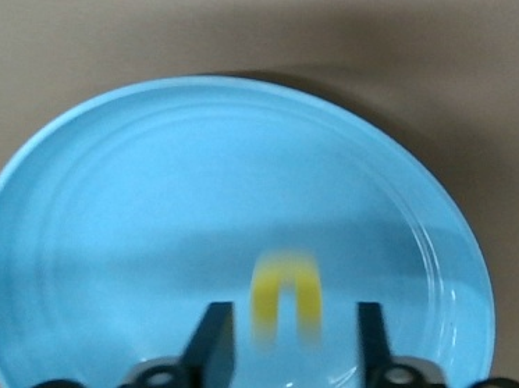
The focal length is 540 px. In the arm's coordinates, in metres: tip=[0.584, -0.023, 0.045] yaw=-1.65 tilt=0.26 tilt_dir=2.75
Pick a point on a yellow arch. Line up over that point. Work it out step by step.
Yellow arch: pixel (281, 271)
Where the gripper would land: (309, 250)
Gap right in the picture ≈ -0.011 m
Gap up in the picture ≈ -0.009 m
Picture right, in the arm's axes = (cos(yaw), sin(yaw)) = (cos(-1.65), sin(-1.65)) = (-0.079, -0.997)
Picture up, in the arm's axes = (-sin(yaw), cos(yaw)) = (0.997, -0.079)
Move = gap right * picture right + gap up * picture up = -0.011 * (-0.079, -0.997) + (-0.009) * (0.997, -0.079) = (-0.008, 0.012) m
New position = tip + move = (0.584, -0.023) + (-0.008, 0.012) = (0.576, -0.011) m
Distance to move = sqrt((-0.008)^2 + 0.012^2) = 0.014 m
Lined up before moving (within 0.02 m)? 0.014 < 0.02, so yes
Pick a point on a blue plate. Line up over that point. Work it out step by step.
Blue plate: pixel (135, 213)
Where the gripper would land: (309, 250)
Gap right in the picture ≈ -0.067 m
Gap up in the picture ≈ 0.015 m
Picture right, in the arm's axes = (cos(yaw), sin(yaw)) = (cos(-1.65), sin(-1.65)) = (-0.079, -0.997)
Picture up, in the arm's axes = (-sin(yaw), cos(yaw)) = (0.997, -0.079)
Move = gap right * picture right + gap up * picture up = -0.067 * (-0.079, -0.997) + 0.015 * (0.997, -0.079) = (0.020, 0.066) m
New position = tip + move = (0.584, -0.023) + (0.020, 0.066) = (0.604, 0.043) m
Distance to move = sqrt(0.020^2 + 0.066^2) = 0.069 m
Lined up before moving (within 0.02 m)? 0.069 >= 0.02, so no
